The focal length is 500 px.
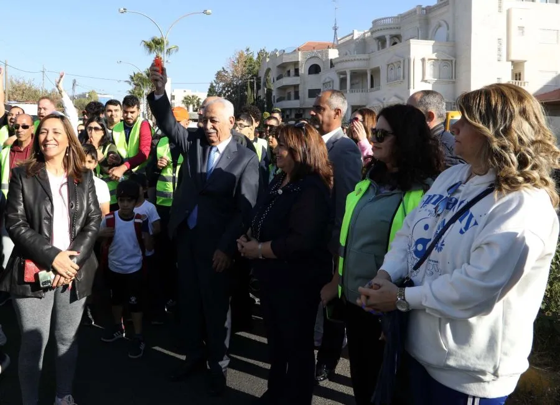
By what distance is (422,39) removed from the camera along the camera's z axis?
45.4 m

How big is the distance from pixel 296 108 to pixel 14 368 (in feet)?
196

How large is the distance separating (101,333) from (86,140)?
287cm

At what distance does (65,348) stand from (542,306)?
381 cm

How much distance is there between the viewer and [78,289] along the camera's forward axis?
352 cm

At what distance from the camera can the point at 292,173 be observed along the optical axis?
3.62 meters

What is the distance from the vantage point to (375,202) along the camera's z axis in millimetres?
2994

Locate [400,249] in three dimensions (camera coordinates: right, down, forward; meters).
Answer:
(0.59, 0.23, 2.47)

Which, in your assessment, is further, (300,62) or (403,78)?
(300,62)

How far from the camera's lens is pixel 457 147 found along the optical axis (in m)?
2.18

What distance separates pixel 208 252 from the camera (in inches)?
169

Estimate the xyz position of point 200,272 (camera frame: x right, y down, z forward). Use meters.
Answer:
(-0.68, 0.60, 4.33)

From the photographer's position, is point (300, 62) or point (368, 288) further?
point (300, 62)

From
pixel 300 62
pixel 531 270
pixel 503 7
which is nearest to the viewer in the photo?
pixel 531 270

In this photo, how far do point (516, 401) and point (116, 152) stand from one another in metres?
5.01

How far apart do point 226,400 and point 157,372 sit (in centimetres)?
82

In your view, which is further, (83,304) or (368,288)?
(83,304)

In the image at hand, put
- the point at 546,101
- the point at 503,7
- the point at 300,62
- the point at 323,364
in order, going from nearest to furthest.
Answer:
1. the point at 323,364
2. the point at 546,101
3. the point at 503,7
4. the point at 300,62

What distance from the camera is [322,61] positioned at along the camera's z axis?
6056cm

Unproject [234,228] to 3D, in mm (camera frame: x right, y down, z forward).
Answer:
(-377, 218, 4188)

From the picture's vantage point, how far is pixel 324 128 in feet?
14.9

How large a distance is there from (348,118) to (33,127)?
131 feet

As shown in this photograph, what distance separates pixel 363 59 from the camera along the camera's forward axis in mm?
48719
